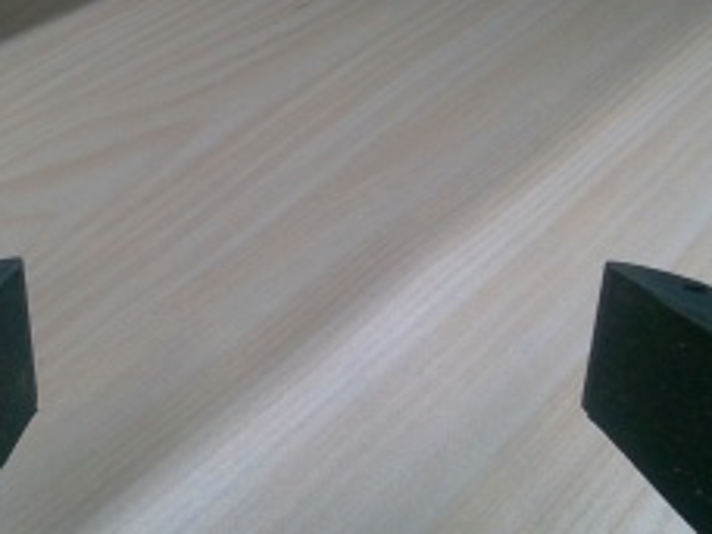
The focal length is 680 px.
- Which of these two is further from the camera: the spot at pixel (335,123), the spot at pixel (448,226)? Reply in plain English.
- When the spot at pixel (335,123) and the spot at pixel (448,226) are compared by camera distance, the farther is the spot at pixel (335,123).
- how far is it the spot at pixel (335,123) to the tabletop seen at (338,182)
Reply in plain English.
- The segment joining the spot at pixel (335,123) and the tabletop seen at (338,182) has a length of 0.025 metres.
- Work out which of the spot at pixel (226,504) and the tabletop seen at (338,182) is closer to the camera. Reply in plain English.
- Between the spot at pixel (226,504) and the tabletop seen at (338,182), the one more in the foreground is the spot at pixel (226,504).
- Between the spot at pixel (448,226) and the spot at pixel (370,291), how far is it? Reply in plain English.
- The distance of the spot at pixel (370,291) from the spot at pixel (448,226) is about 0.028 metres.
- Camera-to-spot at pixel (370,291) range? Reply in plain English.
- Seen from the camera, the spot at pixel (370,291) lies at a depth of 0.146 metres.
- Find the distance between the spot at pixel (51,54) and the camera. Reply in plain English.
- Judging by eye, the spot at pixel (51,54) is 0.209 metres from the camera.
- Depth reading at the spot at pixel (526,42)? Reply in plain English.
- From the lens, the spot at pixel (526,42) is about 0.219 metres away.
